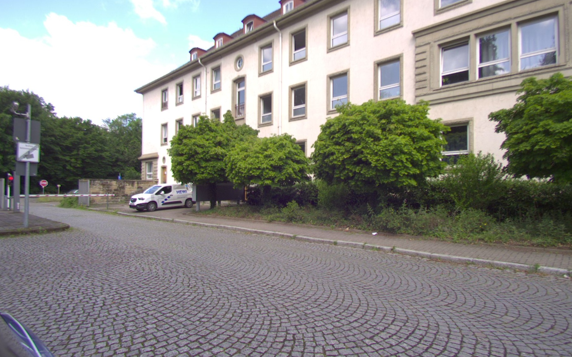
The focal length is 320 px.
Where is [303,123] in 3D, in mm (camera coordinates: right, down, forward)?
(1073, -3313, 19643)

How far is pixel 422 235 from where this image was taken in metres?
9.60

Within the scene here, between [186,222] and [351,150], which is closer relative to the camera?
[351,150]

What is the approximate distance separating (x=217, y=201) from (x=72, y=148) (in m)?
62.5

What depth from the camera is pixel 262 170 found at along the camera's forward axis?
13881 millimetres

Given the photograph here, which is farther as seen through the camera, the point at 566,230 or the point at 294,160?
the point at 294,160

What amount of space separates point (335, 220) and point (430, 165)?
148 inches

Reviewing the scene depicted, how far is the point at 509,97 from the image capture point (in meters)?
12.6

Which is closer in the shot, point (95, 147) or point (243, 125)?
point (243, 125)

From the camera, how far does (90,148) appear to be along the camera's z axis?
69.9 m

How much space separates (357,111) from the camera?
1098cm

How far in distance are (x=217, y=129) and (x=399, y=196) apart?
32.7ft

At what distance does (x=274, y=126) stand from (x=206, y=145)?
20.1 feet

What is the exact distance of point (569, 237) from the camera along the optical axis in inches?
314

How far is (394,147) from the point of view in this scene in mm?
9438

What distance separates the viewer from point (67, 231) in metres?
10.8

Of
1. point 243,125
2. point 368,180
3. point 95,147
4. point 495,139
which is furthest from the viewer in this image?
point 95,147

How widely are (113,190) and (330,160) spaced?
2595cm

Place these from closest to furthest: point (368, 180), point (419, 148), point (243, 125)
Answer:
point (419, 148) < point (368, 180) < point (243, 125)

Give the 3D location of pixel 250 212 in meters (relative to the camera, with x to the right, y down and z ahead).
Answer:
(-1.79, 1.66, 16.16)

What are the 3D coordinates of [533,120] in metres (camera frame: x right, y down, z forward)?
(5.96, -1.36, 7.77)

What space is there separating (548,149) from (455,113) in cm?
689

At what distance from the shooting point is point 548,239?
7769 mm
